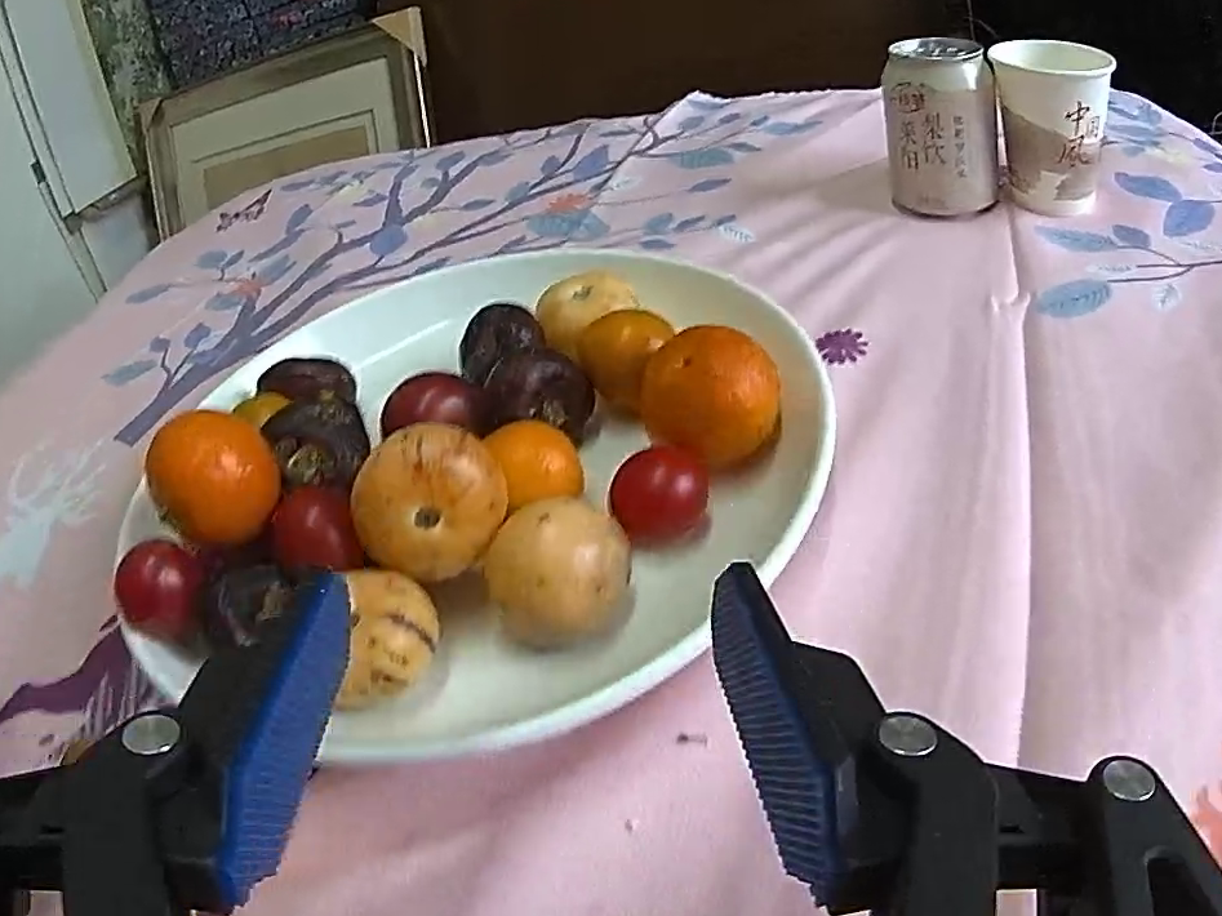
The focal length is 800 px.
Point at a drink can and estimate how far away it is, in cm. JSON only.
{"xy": [941, 167], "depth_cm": 37.2}
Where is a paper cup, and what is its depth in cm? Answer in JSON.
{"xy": [1048, 85], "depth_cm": 31.7}
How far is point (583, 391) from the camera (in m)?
0.28
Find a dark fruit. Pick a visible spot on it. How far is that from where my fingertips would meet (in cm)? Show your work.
Where the fingertips would meet: at (542, 599), depth ≈ 12.9 cm
Dark fruit: at (532, 382), depth ≈ 27.2 cm
Ahead = object depth - fingertip depth = 27.2 - 12.9 = 14.3 cm
Right of the fingertips ≈ -0.2 cm
Down from the fingertips ≈ -3.6 cm
Total distance = √(ahead² + right² + down²) = √(14.3² + (-0.2)² + (-3.6)²) = 14.7 cm
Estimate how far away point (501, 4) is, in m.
1.18
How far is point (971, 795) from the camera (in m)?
0.06
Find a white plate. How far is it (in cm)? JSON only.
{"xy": [489, 697], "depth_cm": 20.7}
